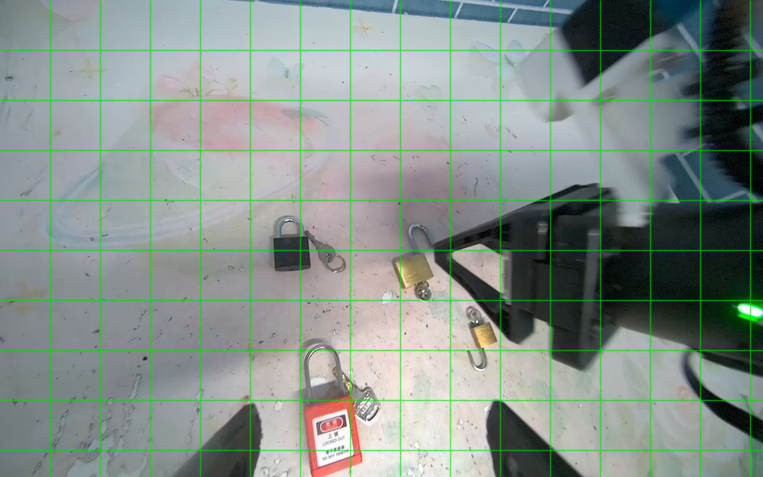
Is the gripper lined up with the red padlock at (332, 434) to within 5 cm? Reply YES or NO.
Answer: NO
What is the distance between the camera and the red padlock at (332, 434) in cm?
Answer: 20.5 cm
